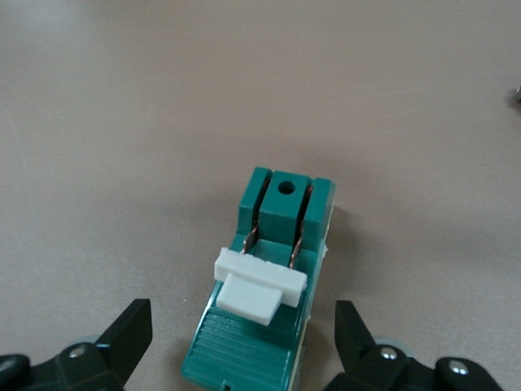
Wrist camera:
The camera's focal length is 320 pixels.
[request] Tell me the x, y and z of the white lever as seen from the camera, in cm, with x forward, y right, z up.
[reply] (12.8, -0.2, -3.5)
[request] Suppose the camera sits at the origin with axes x forward, y right, z up. Where, in cm, is the switch?
[reply] (15.2, 0.9, -0.4)
